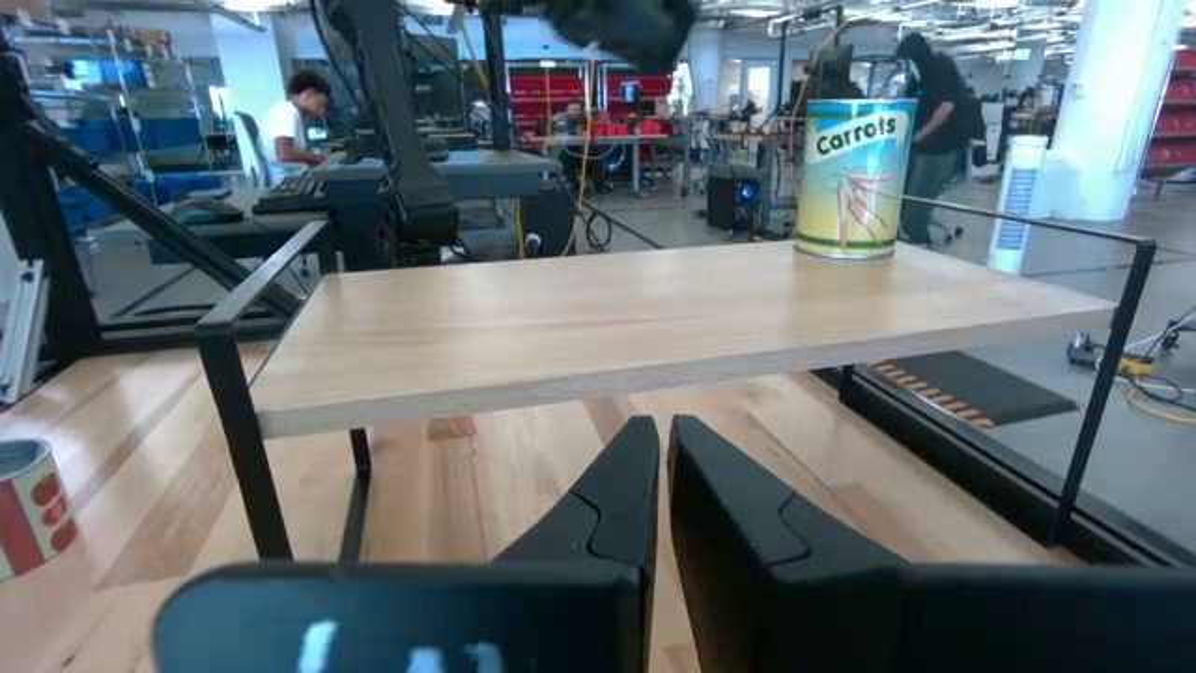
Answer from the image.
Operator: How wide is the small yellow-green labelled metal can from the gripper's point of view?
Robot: Around 6.7 centimeters
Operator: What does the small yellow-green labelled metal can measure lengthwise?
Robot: Around 10.0 centimeters
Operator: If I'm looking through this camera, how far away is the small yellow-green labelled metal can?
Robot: Around 38.7 centimeters
